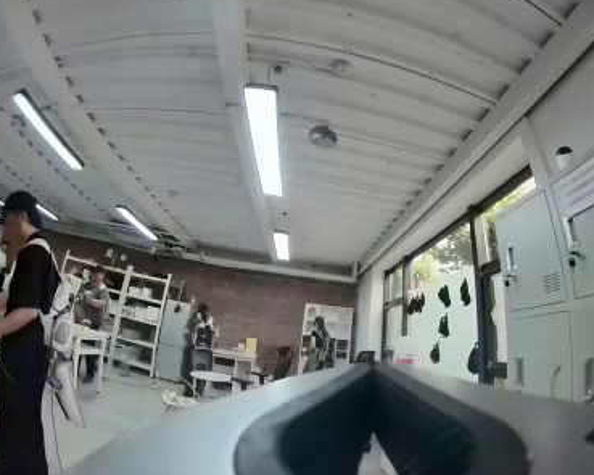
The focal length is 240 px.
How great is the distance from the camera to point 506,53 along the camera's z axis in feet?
3.067

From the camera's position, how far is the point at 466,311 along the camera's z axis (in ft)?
6.134

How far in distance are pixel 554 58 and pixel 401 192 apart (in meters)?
1.946

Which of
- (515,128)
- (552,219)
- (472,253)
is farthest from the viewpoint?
(472,253)

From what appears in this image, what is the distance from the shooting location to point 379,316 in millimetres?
4015

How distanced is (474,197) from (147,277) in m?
5.437

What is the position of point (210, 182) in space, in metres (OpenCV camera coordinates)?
(-1.098, -0.675, 3.094)

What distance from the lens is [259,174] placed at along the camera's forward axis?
2.122 meters

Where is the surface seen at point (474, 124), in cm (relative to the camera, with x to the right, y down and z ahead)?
(133.5, -93.3, 148.3)

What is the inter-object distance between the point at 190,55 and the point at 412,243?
3.139m

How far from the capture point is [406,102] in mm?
1528

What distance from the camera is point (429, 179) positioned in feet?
7.288

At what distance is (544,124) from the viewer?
91.1 cm

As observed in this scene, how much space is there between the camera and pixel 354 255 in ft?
15.354

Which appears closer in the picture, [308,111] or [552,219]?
[552,219]

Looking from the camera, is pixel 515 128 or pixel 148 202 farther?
pixel 148 202

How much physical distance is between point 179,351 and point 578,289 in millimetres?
4879

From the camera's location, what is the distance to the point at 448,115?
1502mm

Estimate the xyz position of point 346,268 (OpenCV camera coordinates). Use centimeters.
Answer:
(103.4, 65.2, 505.3)

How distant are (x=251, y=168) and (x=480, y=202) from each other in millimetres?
2252

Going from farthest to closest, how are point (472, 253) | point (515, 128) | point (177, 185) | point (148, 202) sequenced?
point (148, 202)
point (177, 185)
point (472, 253)
point (515, 128)

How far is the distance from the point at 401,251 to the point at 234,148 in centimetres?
263.4

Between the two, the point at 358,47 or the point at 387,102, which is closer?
the point at 358,47
